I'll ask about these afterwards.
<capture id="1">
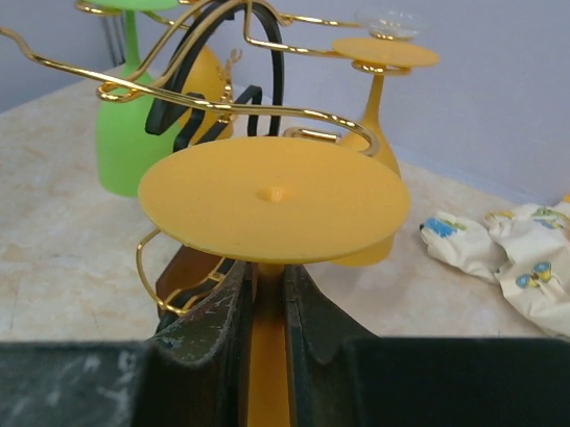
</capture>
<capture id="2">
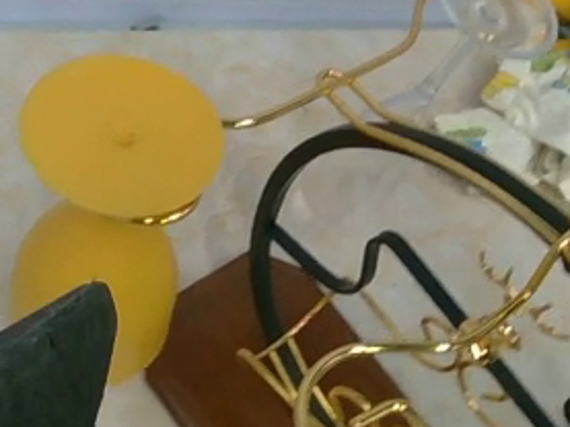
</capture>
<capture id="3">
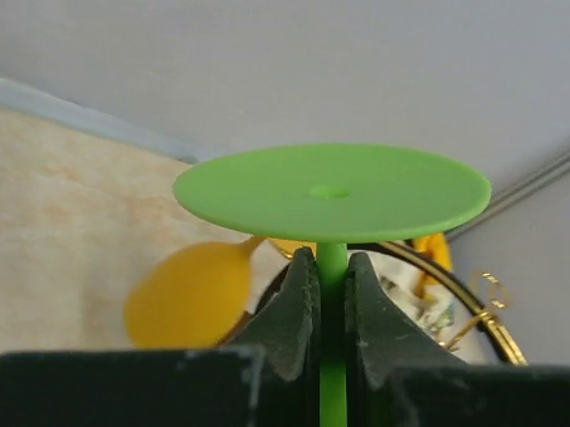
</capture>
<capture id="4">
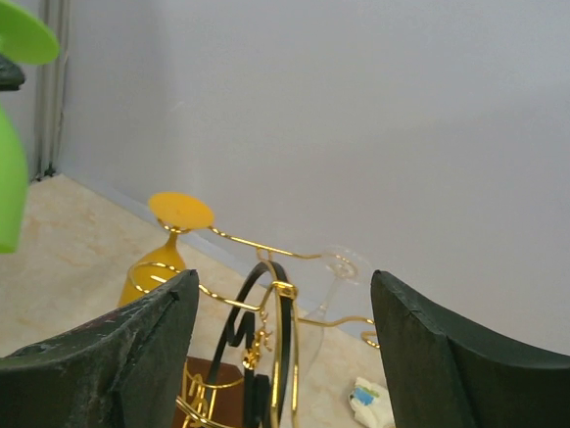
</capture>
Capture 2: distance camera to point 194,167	30.7 cm
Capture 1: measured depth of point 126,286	44.5 cm
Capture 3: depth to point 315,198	11.1 cm
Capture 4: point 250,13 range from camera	61.1 cm
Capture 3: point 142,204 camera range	58.9 cm
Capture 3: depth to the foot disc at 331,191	11.6 cm
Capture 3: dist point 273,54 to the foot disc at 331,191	50.8 cm
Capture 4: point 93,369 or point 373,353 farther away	point 373,353
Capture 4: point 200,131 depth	72.1 cm
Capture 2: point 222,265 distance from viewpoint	56.5 cm
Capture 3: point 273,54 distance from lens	58.8 cm
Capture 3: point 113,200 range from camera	56.8 cm
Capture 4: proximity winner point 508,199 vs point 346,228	point 508,199
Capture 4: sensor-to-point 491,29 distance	51.6 cm
